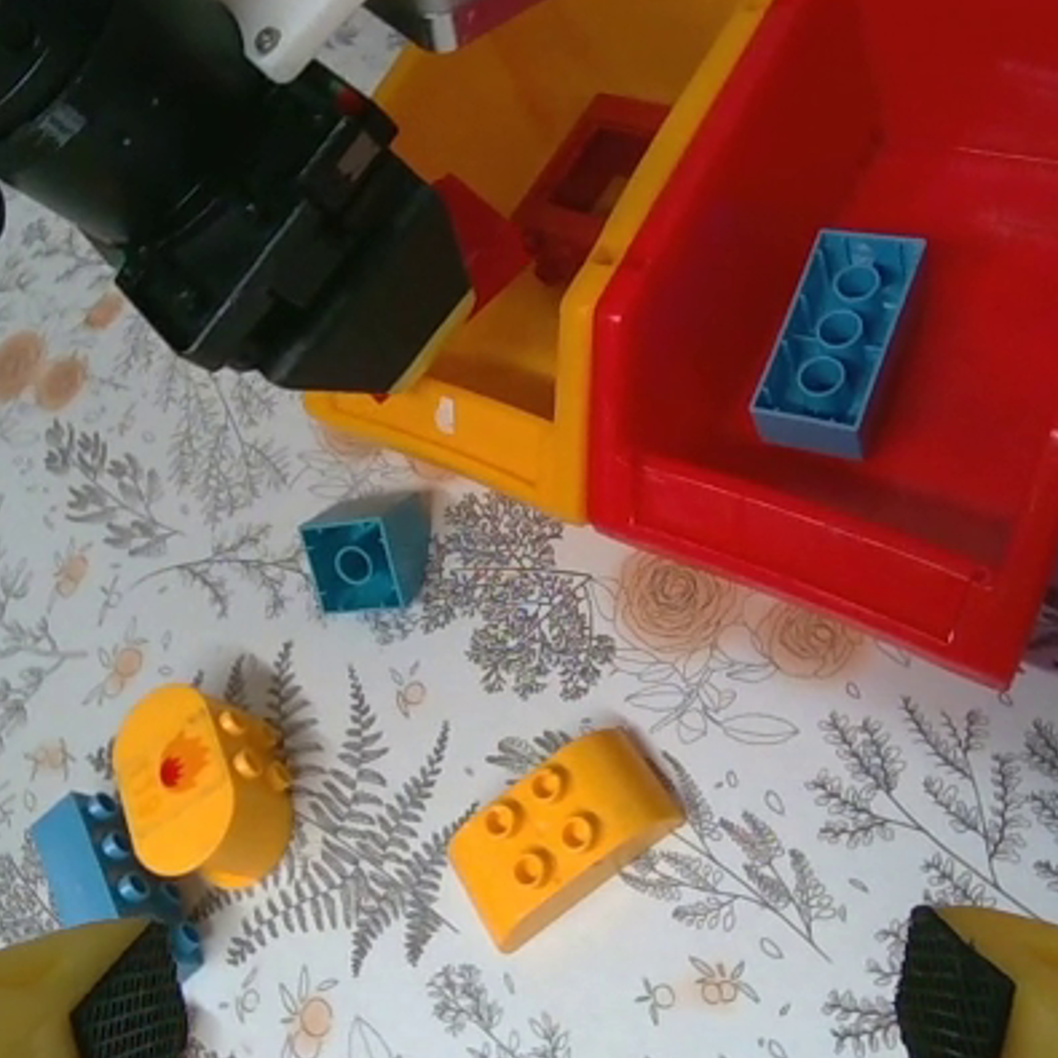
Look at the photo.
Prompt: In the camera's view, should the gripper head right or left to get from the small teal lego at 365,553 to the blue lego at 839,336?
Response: Right.

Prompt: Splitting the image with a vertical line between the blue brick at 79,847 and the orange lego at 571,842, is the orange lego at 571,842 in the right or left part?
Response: Right.

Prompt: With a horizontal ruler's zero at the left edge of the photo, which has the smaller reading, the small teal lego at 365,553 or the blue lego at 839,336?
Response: The small teal lego.

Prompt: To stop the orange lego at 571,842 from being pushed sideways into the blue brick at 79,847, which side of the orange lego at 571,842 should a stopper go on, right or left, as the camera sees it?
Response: Left.

